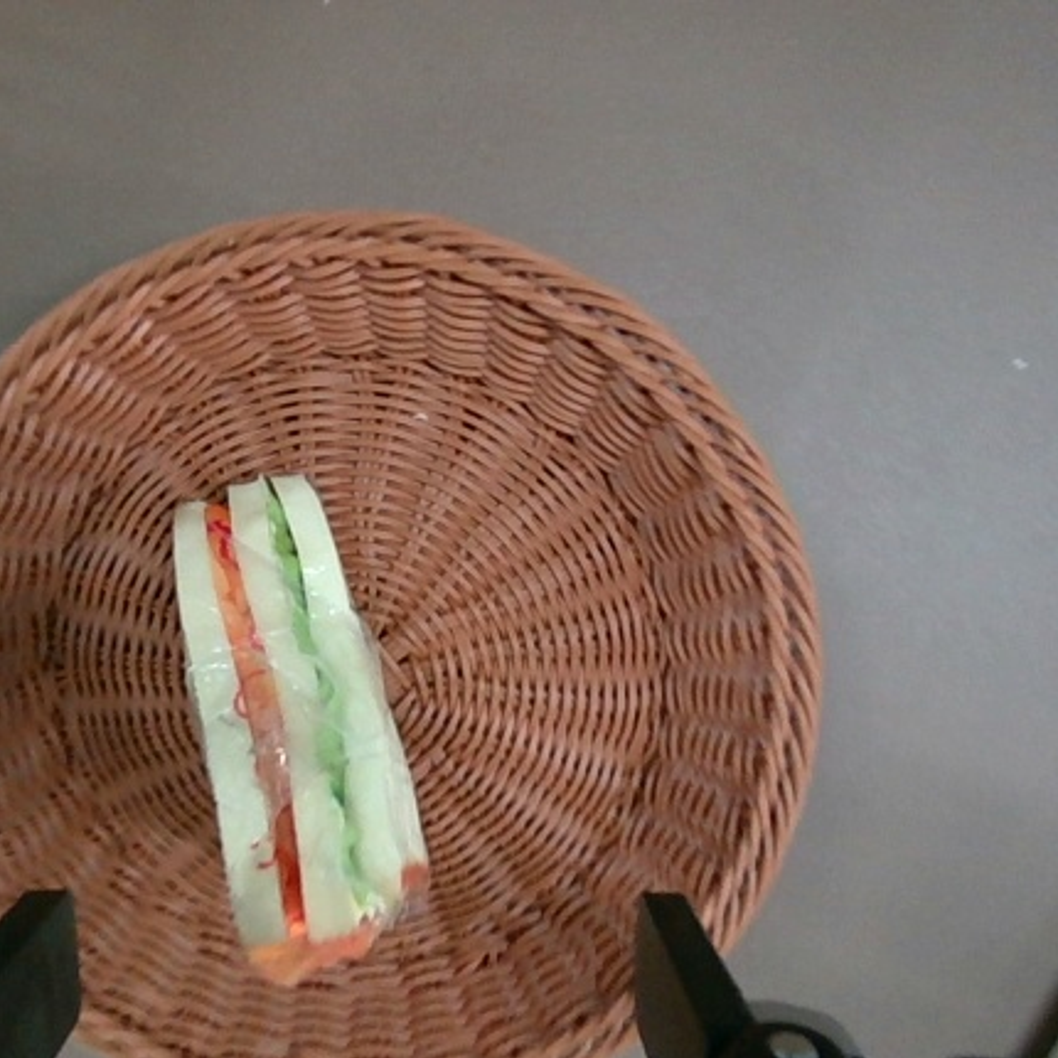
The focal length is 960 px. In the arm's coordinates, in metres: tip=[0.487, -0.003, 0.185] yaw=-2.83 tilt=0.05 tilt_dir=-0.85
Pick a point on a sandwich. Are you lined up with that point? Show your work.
Sandwich: at (289, 739)
Going straight down, the gripper lands at: (395, 750)
Error right in the picture ≈ -0.028 m
Error up in the picture ≈ 0.004 m
Picture right, in the arm's axes = (cos(yaw), sin(yaw)) = (cos(-2.83), sin(-2.83)) = (-0.952, -0.307)
Picture up, in the arm's axes = (-sin(yaw), cos(yaw)) = (0.307, -0.952)
Move = error right × picture right + error up × picture up = -0.028 × (-0.952, -0.307) + 0.004 × (0.307, -0.952) = (0.028, 0.005) m
Goal = tip + move = (0.487, -0.003) + (0.028, 0.005) = (0.515, 0.002) m
Distance to move = √(0.028² + 0.005²) = 0.028 m
Lined up (within 0.02 m)? 0.028 ≥ 0.02, so no
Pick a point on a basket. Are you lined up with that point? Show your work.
Basket: at (626, 493)
Going straight down, the gripper lands at: (395, 750)
Error right in the picture ≈ 0.076 m
Error up in the picture ≈ 0.068 m
Picture right, in the arm's axes = (cos(yaw), sin(yaw)) = (cos(-2.83), sin(-2.83)) = (-0.952, -0.307)
Picture up, in the arm's axes = (-sin(yaw), cos(yaw)) = (0.307, -0.952)
Move = error right × picture right + error up × picture up = 0.076 × (-0.952, -0.307) + 0.068 × (0.307, -0.952) = (-0.051, -0.088) m
Goal = tip + move = (0.487, -0.003) + (-0.051, -0.088) = (0.436, -0.091) m
Distance to move = √((-0.051)² + (-0.088)²) = 0.102 m
Lined up (within 0.02 m)? 0.102 ≥ 0.02, so no
